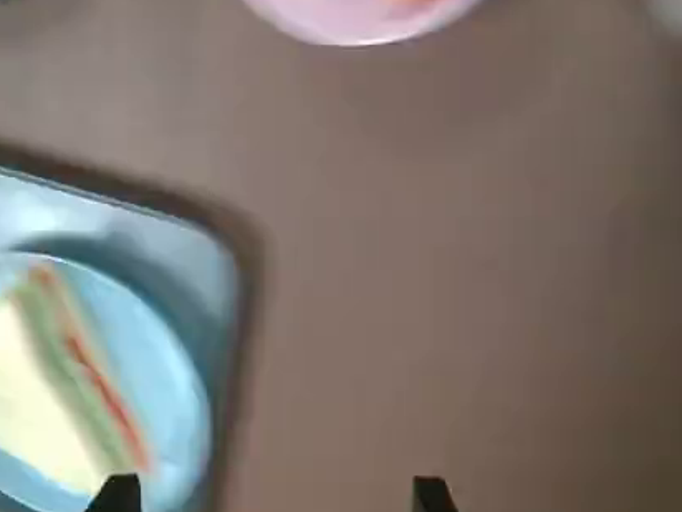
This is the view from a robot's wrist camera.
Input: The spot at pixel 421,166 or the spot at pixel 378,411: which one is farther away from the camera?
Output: The spot at pixel 378,411
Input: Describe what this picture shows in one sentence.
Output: A blurry view looking down at a brown surface shows a sandwich wedge on a light blue plate in a grey tray at the left, part of a pink dish at the top, and two dark gripper tips at the bottom edge.
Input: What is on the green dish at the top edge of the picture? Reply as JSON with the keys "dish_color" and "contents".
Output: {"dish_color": "pink, not green", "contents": "something orange, only partly in view"}
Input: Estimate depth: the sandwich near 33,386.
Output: 318 mm
